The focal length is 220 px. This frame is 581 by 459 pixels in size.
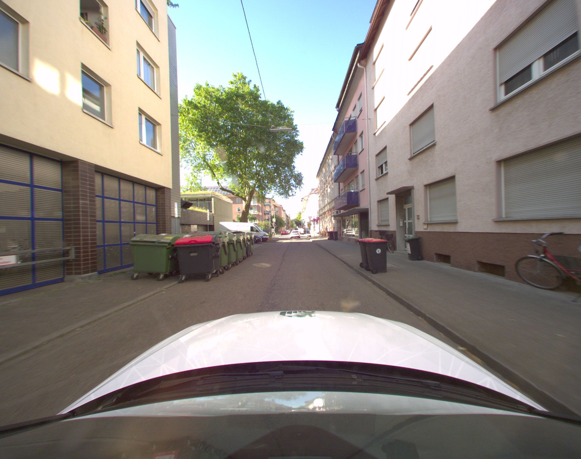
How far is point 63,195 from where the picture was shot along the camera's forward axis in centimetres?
663

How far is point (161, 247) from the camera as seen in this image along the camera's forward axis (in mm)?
6937

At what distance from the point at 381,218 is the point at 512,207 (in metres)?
7.80

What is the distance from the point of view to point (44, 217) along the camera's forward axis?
6.11 m

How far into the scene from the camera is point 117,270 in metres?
8.52

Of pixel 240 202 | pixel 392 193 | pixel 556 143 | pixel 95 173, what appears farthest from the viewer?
pixel 240 202

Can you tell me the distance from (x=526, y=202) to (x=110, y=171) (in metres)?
12.3

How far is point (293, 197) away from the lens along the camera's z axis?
132 feet

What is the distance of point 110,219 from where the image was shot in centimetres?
824

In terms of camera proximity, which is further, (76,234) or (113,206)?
(113,206)

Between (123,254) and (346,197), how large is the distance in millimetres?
13954

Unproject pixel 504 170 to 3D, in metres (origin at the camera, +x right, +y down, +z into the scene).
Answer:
(5.13, -1.40, 5.30)

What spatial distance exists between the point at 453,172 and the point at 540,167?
7.49 ft

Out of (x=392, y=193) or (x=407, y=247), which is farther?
(x=392, y=193)

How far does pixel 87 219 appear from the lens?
268 inches

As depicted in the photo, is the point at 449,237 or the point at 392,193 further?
the point at 392,193

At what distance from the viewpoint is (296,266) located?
9.11m

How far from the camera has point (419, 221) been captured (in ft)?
28.5

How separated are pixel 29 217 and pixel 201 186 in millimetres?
46979

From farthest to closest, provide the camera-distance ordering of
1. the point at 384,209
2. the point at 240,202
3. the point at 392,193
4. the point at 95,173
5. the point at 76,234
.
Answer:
the point at 240,202 > the point at 384,209 > the point at 392,193 > the point at 95,173 > the point at 76,234

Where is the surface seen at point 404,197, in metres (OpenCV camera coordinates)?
(5.21, -1.45, 10.27)

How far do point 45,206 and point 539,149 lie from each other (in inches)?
485

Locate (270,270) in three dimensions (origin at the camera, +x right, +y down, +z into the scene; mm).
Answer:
(-934, 1612, 8424)
